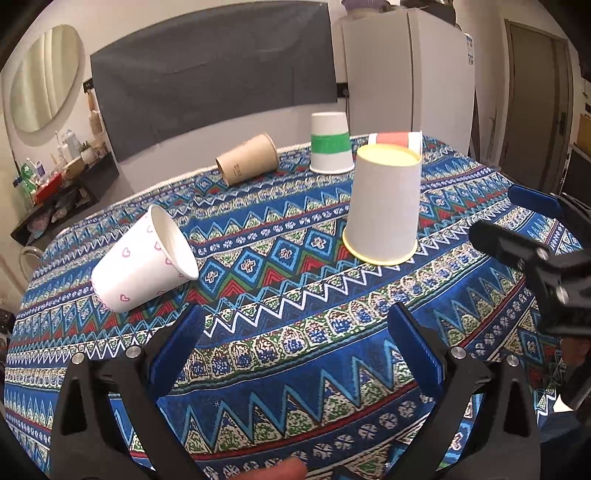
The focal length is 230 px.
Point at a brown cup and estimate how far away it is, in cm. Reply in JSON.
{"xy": [248, 160], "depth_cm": 32.4}
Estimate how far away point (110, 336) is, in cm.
15.0
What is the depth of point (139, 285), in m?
0.150
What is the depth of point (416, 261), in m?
0.190
